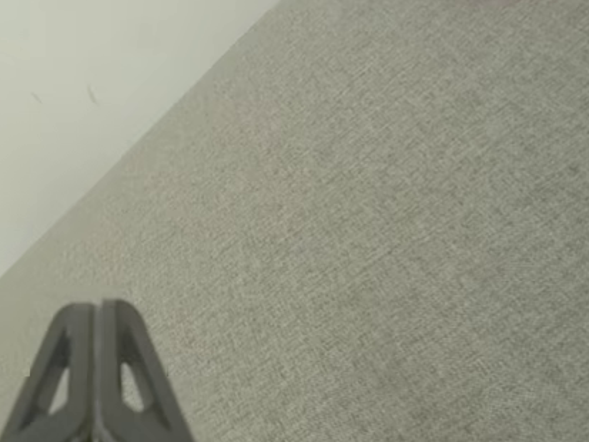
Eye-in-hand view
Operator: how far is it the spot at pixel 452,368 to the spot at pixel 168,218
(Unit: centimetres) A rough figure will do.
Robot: about 21cm
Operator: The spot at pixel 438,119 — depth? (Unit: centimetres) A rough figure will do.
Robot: about 29cm
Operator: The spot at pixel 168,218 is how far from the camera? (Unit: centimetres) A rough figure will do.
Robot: about 39cm
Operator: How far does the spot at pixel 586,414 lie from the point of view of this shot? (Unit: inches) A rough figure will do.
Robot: about 7in
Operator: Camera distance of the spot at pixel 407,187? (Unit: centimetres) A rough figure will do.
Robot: about 28cm
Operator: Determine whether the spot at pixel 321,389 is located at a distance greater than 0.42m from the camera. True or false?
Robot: false
